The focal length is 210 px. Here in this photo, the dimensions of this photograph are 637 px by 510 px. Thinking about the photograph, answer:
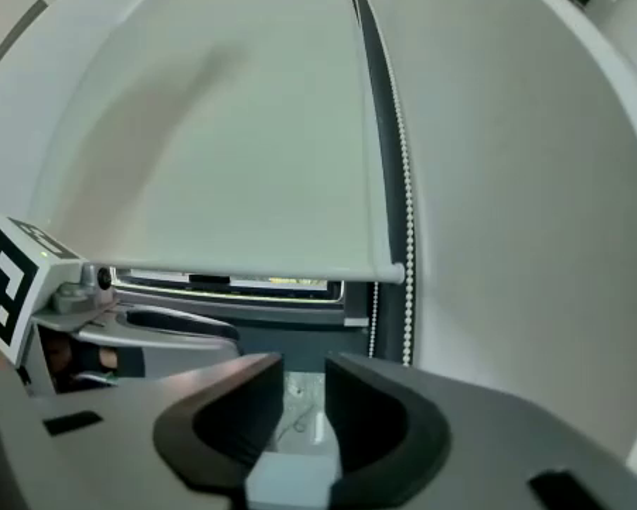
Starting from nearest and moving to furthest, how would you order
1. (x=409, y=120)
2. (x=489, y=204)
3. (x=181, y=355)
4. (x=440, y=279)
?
(x=181, y=355)
(x=489, y=204)
(x=440, y=279)
(x=409, y=120)

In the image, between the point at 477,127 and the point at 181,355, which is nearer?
the point at 181,355

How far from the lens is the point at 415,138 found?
0.239m

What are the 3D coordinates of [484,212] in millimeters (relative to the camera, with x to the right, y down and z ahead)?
(122, -31, 134)

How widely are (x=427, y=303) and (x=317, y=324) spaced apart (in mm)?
141

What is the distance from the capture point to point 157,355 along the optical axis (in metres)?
0.096

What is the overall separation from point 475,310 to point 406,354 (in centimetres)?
12.3

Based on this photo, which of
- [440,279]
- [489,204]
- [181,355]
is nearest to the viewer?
[181,355]

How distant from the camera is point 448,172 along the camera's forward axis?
177 mm

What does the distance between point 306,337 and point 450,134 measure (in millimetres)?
295

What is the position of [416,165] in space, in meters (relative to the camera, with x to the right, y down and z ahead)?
(0.123, -0.111, 0.242)

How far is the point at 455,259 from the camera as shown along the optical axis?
0.173 metres

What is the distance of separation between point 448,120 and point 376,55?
0.256 metres

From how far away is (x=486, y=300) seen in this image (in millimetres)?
130

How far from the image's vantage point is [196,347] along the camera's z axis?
0.369ft

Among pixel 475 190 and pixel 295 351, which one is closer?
pixel 475 190

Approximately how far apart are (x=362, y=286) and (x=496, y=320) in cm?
17.5

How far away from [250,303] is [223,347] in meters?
0.166

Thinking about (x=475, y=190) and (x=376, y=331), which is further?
(x=376, y=331)

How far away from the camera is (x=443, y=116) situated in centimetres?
17.1

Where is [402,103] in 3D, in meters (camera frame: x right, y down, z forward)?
(0.125, -0.220, 0.261)

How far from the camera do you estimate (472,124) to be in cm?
13.2

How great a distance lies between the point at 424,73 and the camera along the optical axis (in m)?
0.187
